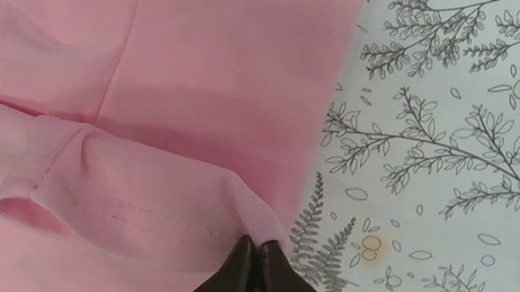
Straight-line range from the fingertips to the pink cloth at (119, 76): 9.2 centimetres.
